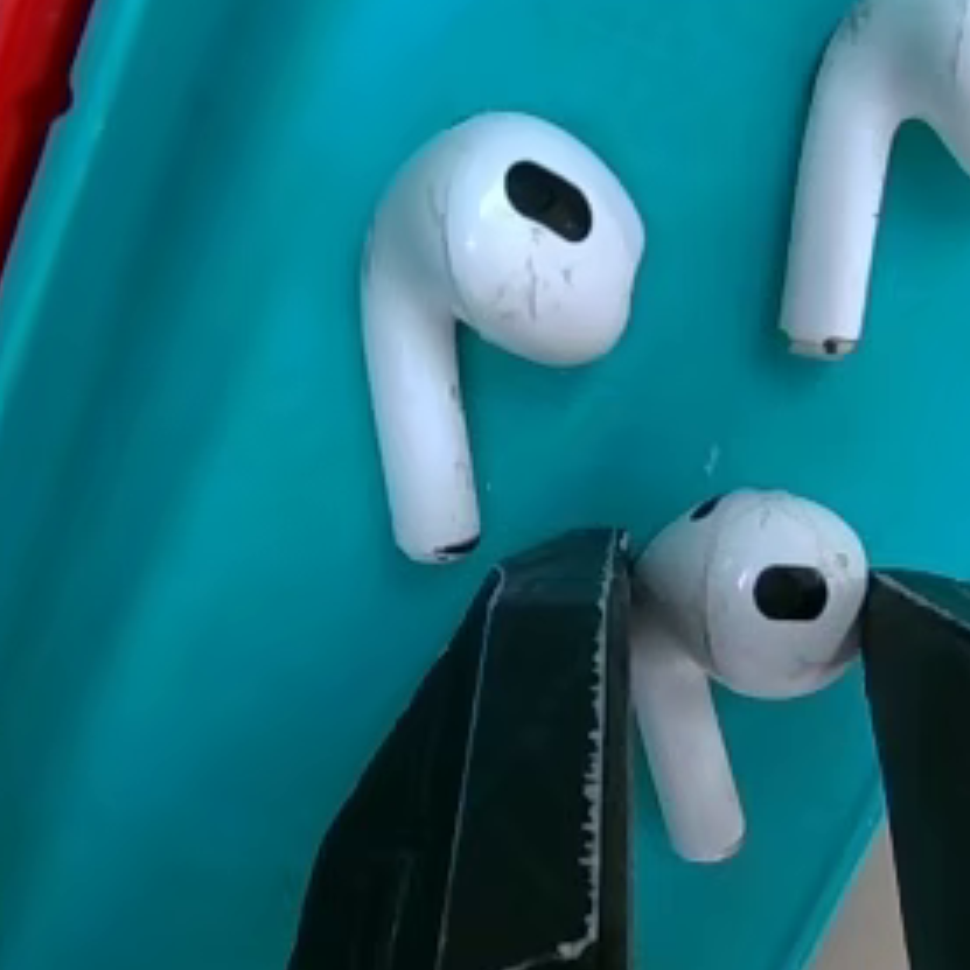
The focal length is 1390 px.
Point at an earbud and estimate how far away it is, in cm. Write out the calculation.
Location: (509, 232)
Endpoints: (378, 440), (583, 147)
Apparent span = sqrt((583 - 378)^2 + (440 - 147)^2) = 358 px
Real span ≈ 2.4 cm
Distance = focal length * real span / apparent span = 1390 * 2.4 / 358 = 9.3 cm
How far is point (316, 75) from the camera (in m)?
0.093
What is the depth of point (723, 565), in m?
0.095
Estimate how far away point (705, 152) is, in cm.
10.3
